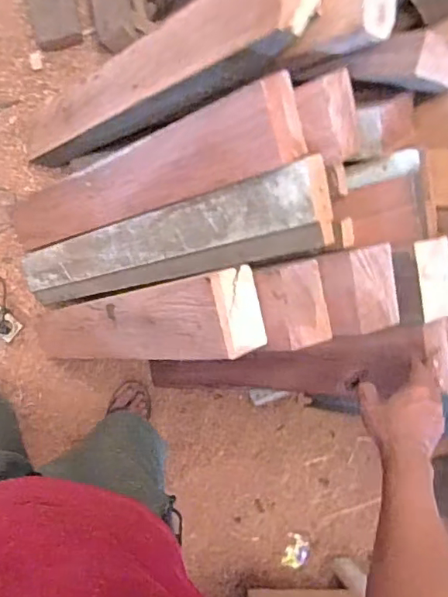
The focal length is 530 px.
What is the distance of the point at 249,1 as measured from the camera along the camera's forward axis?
796mm

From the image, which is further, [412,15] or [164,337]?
[412,15]

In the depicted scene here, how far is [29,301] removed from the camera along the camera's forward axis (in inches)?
52.47

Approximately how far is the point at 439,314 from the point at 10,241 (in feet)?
3.37

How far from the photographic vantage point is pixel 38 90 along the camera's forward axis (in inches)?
55.80

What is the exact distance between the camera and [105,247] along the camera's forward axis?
1108mm

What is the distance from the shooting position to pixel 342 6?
792mm

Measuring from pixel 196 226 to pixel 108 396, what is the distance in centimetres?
64.4

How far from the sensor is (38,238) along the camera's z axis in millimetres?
1256

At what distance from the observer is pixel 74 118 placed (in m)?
1.19

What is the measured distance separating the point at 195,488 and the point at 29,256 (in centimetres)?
77.5

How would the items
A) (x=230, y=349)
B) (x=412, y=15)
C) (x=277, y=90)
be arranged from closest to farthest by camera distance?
(x=230, y=349), (x=277, y=90), (x=412, y=15)

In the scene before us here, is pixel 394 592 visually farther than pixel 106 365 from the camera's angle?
No

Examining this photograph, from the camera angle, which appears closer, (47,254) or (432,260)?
(432,260)

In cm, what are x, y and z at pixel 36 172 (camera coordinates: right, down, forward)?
(-49.1, -32.0, 135.8)

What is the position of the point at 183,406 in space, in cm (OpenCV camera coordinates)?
(-11.5, 29.8, 140.7)

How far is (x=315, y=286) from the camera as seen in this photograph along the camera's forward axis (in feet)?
2.42

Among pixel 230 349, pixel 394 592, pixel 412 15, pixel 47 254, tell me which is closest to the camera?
pixel 394 592

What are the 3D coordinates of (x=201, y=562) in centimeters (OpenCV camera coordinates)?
(-6.4, 75.4, 143.1)

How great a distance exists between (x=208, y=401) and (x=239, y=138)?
77.2 centimetres

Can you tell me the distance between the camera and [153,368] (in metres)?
1.40

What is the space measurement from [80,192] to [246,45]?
1.497ft

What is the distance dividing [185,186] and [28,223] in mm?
512
